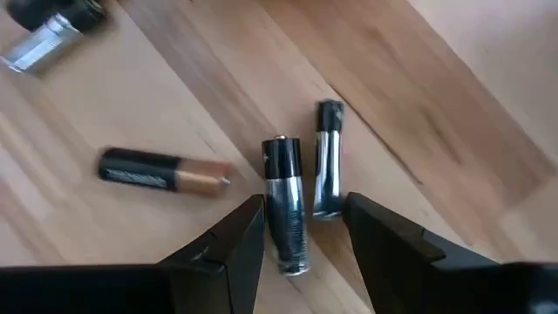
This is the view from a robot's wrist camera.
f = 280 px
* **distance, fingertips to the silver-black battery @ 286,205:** 1.4 centimetres
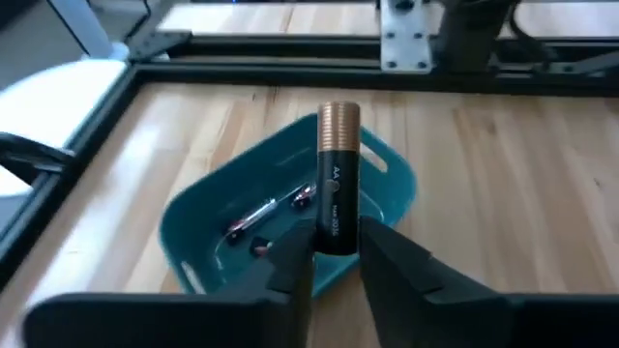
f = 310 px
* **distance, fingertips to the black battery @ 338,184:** 1.8 centimetres
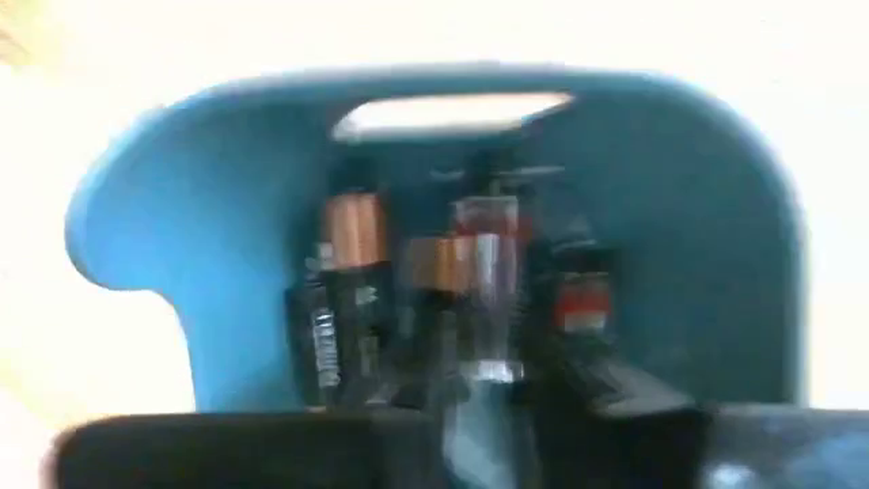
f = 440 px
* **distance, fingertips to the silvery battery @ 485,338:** 0.7 centimetres
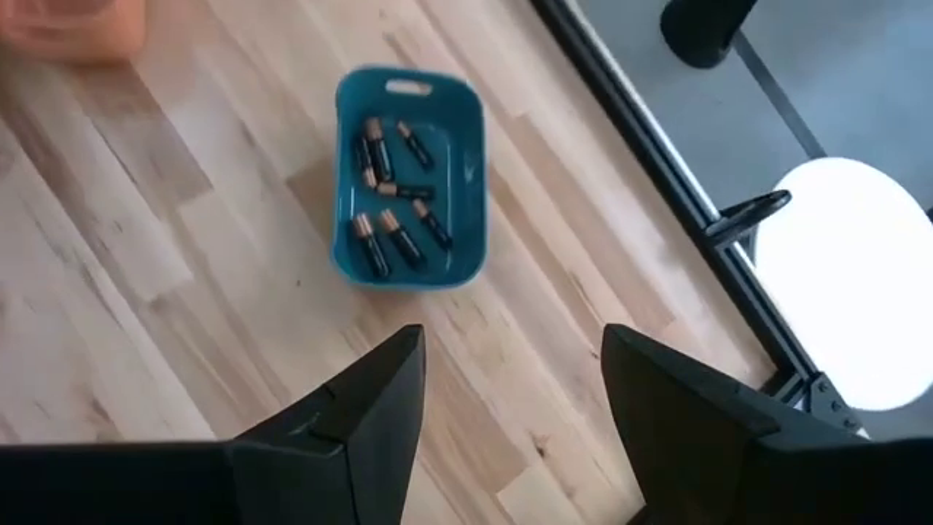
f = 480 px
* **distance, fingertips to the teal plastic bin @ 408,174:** 29.3 centimetres
